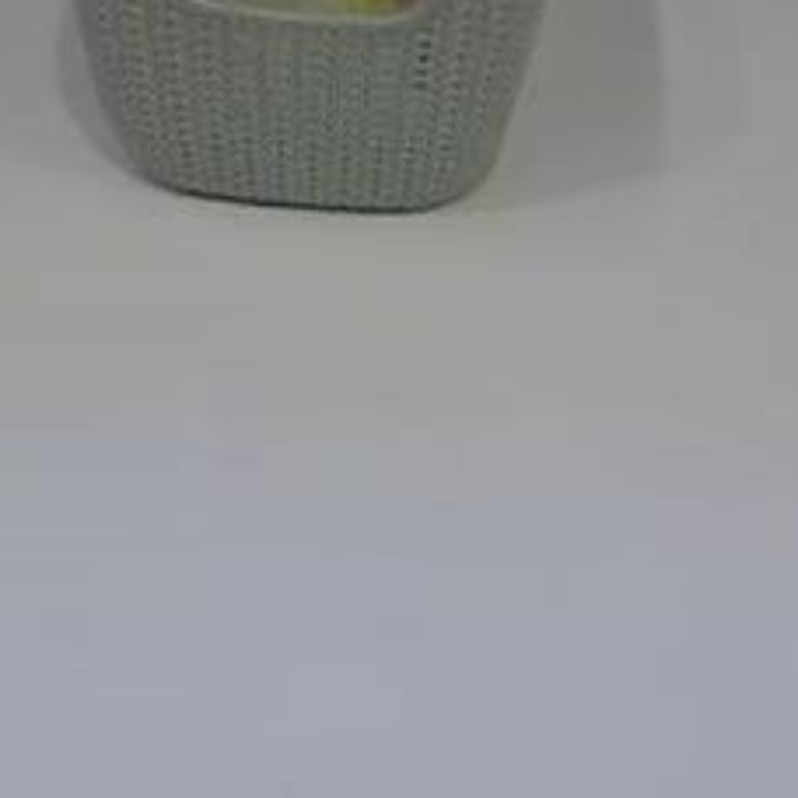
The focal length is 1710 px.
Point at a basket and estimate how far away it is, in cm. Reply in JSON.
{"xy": [365, 89], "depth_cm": 51.8}
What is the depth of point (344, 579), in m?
0.454
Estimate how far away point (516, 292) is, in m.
0.541
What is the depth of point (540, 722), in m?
0.427
